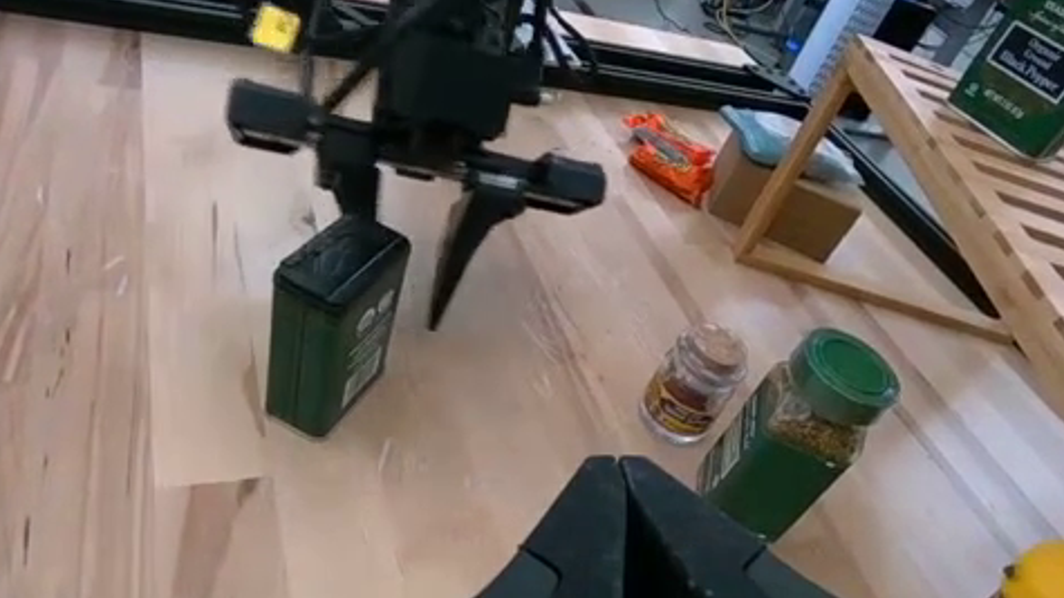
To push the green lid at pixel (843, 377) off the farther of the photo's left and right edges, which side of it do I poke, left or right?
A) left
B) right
B) right
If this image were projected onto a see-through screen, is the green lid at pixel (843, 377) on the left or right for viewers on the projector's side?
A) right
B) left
A) right
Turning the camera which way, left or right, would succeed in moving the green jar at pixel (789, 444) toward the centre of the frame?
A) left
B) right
B) right
